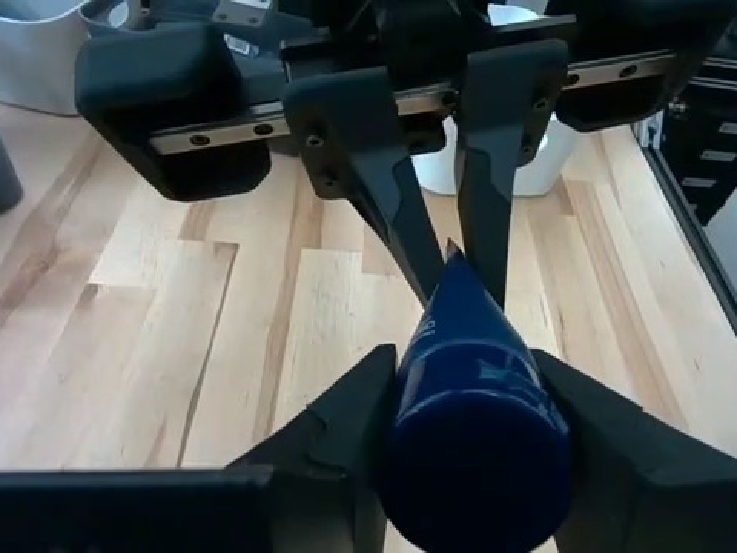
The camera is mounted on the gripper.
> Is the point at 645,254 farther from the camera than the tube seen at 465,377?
Yep.
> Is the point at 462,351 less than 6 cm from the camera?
Nope.
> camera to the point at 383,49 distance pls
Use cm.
From the viewpoint of this photo, the point at 383,49 is 14.5 cm away.
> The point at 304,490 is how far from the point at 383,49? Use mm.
In the real scene, the point at 383,49 and the point at 304,490 are separated by 133 mm, point to point.
